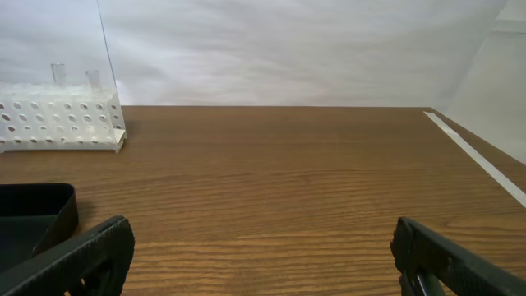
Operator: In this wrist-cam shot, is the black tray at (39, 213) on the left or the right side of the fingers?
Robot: left
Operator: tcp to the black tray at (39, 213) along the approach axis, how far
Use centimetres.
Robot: 13.3 centimetres
